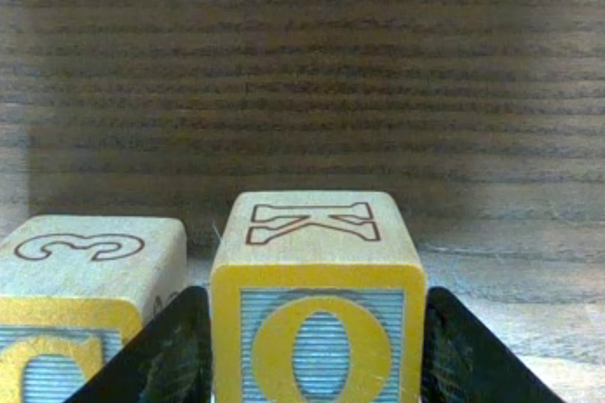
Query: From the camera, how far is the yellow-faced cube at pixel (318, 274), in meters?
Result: 0.076 m from the camera.
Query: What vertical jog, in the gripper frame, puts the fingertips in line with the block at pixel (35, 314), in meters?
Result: Move 0.014 m up.
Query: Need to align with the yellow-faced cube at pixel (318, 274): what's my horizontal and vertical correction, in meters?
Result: Just 0.002 m right and 0.020 m up.
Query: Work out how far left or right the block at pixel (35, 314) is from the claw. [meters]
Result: Should be 0.036 m left.
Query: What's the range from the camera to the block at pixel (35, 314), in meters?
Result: Estimated at 0.077 m.
